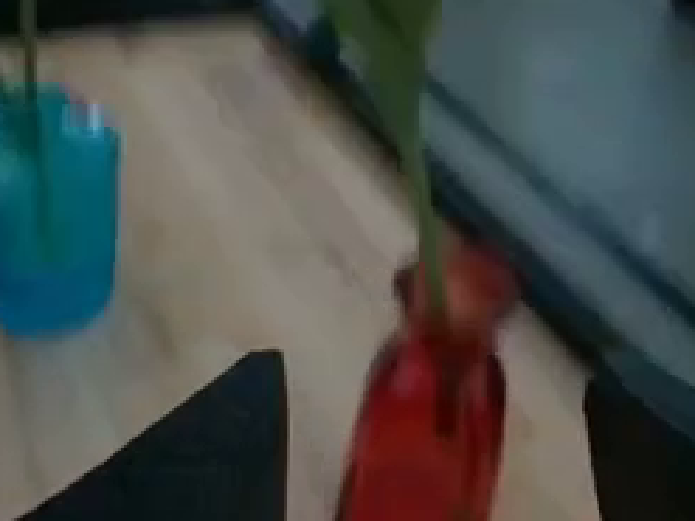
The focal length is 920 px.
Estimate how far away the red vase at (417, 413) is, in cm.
28.1
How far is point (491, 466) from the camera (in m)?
0.285
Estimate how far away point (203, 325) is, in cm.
39.5
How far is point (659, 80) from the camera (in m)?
2.604
